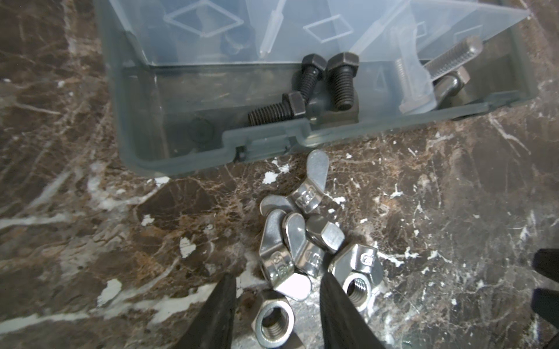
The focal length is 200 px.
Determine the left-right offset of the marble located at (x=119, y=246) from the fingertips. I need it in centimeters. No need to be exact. Left 8 centimeters
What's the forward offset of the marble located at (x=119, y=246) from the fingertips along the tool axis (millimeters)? About 15 millimeters
